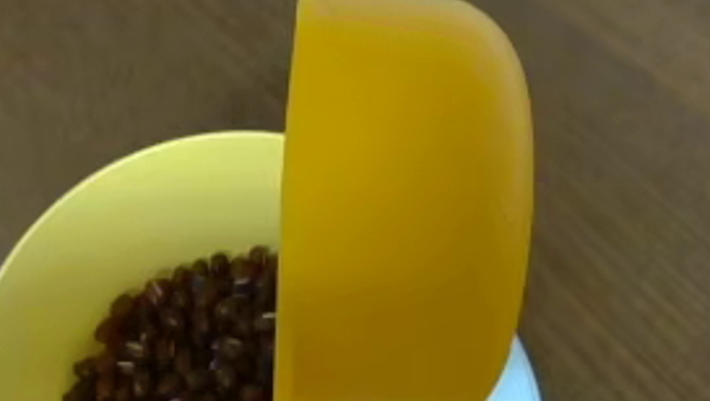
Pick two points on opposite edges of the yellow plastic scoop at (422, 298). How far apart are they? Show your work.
Actual span: about 2.9 cm
Endpoints: (280, 293), (519, 303)
Span in the image = sqrt((519 - 280)^2 + (303 - 293)^2) = 239 px
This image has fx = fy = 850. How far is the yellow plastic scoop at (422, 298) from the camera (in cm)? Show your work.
Distance = focal length * actual span / span in the image = 850 * 2.9 / 239 = 10.3 cm
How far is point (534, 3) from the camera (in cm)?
32.4
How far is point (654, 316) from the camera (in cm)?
27.3
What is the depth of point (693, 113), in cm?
30.0
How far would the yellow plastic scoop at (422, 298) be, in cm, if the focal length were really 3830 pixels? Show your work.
Distance = focal length * actual span / span in the image = 3830 * 2.9 / 239 = 46.5 cm
